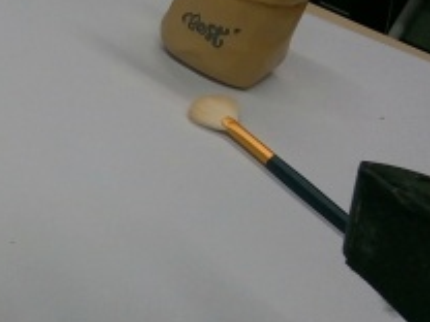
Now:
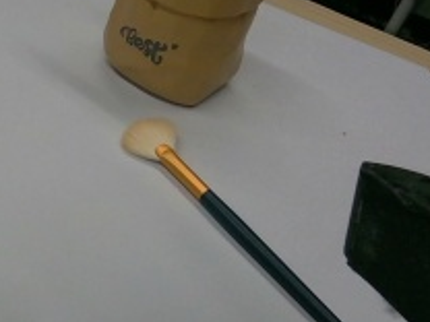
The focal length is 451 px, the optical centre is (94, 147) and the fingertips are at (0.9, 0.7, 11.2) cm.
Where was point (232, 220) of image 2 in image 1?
[301, 182]
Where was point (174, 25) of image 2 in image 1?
[238, 11]
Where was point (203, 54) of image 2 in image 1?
[262, 39]
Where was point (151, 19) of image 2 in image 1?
[216, 5]
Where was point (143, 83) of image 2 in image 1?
[200, 67]
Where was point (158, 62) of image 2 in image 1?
[218, 46]
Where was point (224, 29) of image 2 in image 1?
[281, 17]
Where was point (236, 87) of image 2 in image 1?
[281, 76]
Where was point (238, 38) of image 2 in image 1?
[291, 27]
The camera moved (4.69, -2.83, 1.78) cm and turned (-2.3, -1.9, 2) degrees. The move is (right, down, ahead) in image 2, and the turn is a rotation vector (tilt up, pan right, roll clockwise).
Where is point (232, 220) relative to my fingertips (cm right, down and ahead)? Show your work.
In image 1: (301, 182)
Lens distortion: small
Corrected for the turn = (301, 182) rotated by (2.3, 1.9, -2) degrees = (320, 157)
Disparity in x = 320 − 232 = 88 px
Pixels from centre = 320 − 94 = 226 px
Depth = (focal length × move right − pixels from centre × move ahead) / disparity = (451 × 4.69 − 226 × 1.78) / 88 = (2115.19 − 402.28) / 88 = 1712.91 / 88 = 19.5 cm
Right of the camera = (x − centre x) × depth / focal length = (232 − 94) × 19.5 / 451 = 6.0 cm
Down from the camera = (y − centre y) × depth / focal length = (220 − 147) × 19.5 / 451 = 3.2 cm
Offset = (right, down, depth) − fingertips = (6.0, 3.2, 19.5) − (0.9, 0.7, 11.2) = (5.1, 2.5, 8.3) cm
Between the fingers? no
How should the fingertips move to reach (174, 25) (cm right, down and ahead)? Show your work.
In image 1: (238, 11)
Lens distortion: small
Corrected for the turn = (238, 11) rotated by (2.3, 1.9, -2) degrees = (251, -16)
Disparity in x = 251 − 174 = 77 px
Pixels from centre = 251 − 94 = 157 px
Depth = (focal length × move right − pixels from centre × move ahead) / disparity = (451 × 4.69 − 157 × 1.78) / 77 = (2115.19 − 279.46) / 77 = 1835.73 / 77 = 23.8 cm
Right of the camera = (x − centre x) × depth / focal length = (174 − 94) × 23.8 / 451 = 4.2 cm
Down from the camera = (y − centre y) × depth / focal length = (25 − 147) × 23.8 / 451 = -6.4 cm
Offset = (right, down, depth) − fingertips = (4.2, -6.4, 23.8) − (0.9, 0.7, 11.2) = (3.3, -7.1, 12.6) cm
Between the fingers? no
